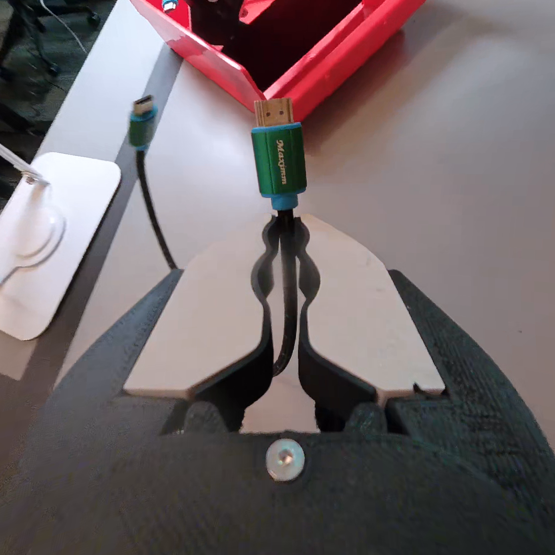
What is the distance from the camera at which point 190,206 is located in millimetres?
352

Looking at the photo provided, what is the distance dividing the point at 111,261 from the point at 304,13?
33.6 cm

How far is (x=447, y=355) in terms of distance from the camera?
0.237ft

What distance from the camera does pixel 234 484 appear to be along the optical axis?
0.168ft

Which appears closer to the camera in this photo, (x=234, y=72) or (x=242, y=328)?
(x=242, y=328)

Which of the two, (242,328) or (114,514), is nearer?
(114,514)

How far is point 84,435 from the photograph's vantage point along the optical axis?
0.061m

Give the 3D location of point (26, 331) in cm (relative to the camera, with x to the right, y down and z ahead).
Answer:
(-27.5, 5.6, 37.3)

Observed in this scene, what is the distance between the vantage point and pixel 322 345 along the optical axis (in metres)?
0.075

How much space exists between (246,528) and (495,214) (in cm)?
29.1

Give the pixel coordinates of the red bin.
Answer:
(343, 64)

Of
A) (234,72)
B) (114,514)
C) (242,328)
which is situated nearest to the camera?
(114,514)

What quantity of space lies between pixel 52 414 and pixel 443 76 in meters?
0.385

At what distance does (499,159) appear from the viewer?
263mm

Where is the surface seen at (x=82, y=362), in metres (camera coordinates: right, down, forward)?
(-0.041, 0.017, 0.072)

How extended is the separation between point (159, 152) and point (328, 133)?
0.210 m

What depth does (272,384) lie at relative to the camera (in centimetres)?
28.2

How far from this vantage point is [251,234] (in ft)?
0.360
